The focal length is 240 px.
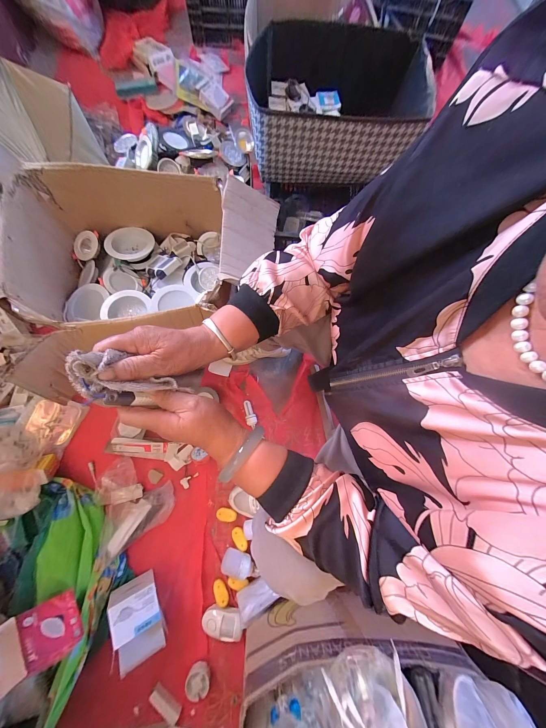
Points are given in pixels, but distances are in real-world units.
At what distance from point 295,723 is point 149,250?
106.6 cm

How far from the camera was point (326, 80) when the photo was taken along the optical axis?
0.692 metres

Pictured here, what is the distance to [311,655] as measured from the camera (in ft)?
1.424

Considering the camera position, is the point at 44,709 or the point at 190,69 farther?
the point at 190,69

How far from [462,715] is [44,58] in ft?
9.837

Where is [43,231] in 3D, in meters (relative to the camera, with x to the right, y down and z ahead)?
(-0.609, -0.351, 0.634)

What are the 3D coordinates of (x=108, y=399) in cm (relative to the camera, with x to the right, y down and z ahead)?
(-16.3, 3.5, 23.6)

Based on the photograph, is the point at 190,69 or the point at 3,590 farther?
the point at 190,69

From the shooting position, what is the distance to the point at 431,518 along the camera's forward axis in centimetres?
17.9

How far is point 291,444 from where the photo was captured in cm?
77.4

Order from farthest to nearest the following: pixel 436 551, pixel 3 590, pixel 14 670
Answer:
pixel 3 590 > pixel 14 670 > pixel 436 551

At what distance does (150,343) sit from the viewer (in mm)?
248

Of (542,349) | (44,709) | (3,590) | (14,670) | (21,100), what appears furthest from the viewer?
(21,100)

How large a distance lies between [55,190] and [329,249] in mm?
763

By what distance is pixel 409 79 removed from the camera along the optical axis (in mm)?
658

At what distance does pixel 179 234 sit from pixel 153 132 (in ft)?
0.861

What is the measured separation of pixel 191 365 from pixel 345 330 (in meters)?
0.192

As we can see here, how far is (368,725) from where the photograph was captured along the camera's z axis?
33.8 centimetres

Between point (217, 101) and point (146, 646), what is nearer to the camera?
point (146, 646)

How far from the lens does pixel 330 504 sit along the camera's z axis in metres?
0.254

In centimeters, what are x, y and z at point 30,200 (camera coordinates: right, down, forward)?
(-59.7, -40.3, 58.8)

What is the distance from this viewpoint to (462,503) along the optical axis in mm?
179

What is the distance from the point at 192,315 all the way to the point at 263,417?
0.409 meters
